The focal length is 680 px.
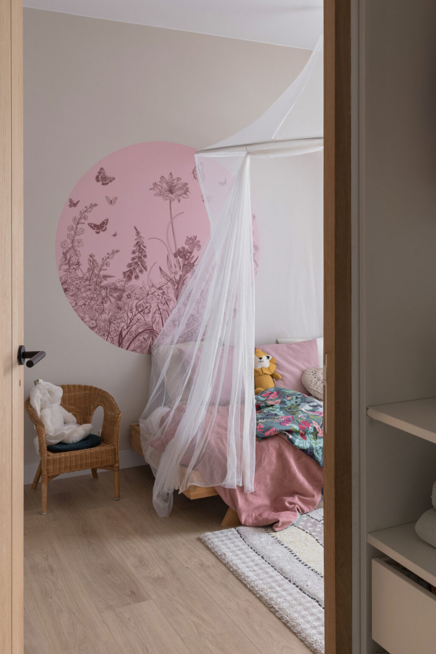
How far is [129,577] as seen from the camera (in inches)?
121

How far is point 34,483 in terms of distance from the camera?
408 centimetres

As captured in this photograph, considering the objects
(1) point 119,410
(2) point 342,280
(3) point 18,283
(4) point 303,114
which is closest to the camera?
(2) point 342,280

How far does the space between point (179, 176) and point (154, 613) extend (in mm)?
2651

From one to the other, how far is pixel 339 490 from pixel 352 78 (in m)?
0.89

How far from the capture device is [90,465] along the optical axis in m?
3.84

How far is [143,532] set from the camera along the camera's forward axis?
3509mm

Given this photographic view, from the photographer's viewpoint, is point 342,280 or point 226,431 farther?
point 226,431

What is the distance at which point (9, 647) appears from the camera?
1.99 meters

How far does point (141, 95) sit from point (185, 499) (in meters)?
2.46

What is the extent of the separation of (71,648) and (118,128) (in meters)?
2.89

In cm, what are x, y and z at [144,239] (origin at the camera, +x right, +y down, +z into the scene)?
(-46, -56, 436)

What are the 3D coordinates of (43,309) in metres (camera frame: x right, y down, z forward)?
(-1.04, -0.11, 4.19)

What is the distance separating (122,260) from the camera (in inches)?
170

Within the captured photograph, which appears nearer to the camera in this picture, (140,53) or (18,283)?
(18,283)

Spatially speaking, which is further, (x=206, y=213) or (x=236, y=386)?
(x=206, y=213)

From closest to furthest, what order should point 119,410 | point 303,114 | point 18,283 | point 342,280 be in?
point 342,280, point 18,283, point 303,114, point 119,410

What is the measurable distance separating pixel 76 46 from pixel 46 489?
2.56 metres

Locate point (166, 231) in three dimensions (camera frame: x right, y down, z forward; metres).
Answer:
(-0.33, -0.62, 4.41)

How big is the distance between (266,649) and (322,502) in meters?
1.40

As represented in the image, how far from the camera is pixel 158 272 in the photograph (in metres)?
4.41

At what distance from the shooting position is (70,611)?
2816 millimetres

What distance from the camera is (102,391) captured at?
412cm
